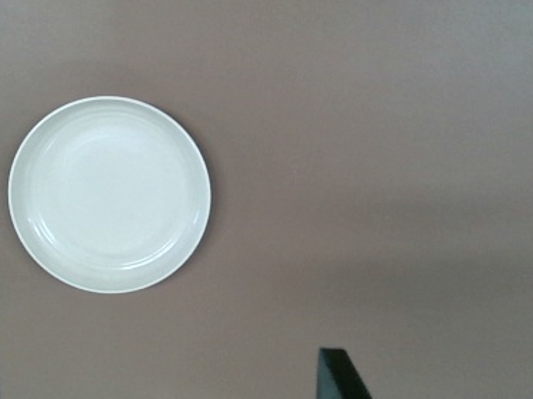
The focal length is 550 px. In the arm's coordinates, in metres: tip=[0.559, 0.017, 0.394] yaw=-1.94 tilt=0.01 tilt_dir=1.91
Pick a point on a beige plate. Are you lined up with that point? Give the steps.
Beige plate: at (110, 192)
Spot straight below the gripper: (186, 174)
Offset right in the image ~ -0.077 m
Offset up in the image ~ -0.019 m
Image right, in the arm's axes = (cos(yaw), sin(yaw)) = (cos(-1.94), sin(-1.94)) = (-0.361, -0.933)
Image up, in the arm's axes = (-sin(yaw), cos(yaw)) = (0.933, -0.361)
Move = offset right * image right + offset up * image up = -0.077 * (-0.361, -0.933) + (-0.019) * (0.933, -0.361) = (0.010, 0.079) m
New position = tip + move = (0.559, 0.017) + (0.010, 0.079) = (0.569, 0.096) m
Distance to move = sqrt(0.010**2 + 0.079**2) = 0.080 m
Lined up (within 0.02 m)? 0.080 >= 0.02, so no
